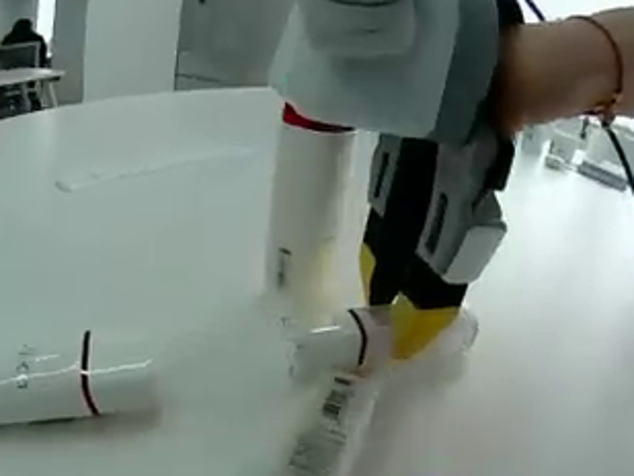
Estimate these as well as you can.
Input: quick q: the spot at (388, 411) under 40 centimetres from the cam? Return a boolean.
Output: true
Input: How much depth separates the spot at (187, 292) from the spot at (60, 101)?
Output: 221.3 centimetres
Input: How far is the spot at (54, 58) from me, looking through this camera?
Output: 246.0 centimetres
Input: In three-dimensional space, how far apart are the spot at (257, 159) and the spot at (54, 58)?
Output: 284.6 centimetres
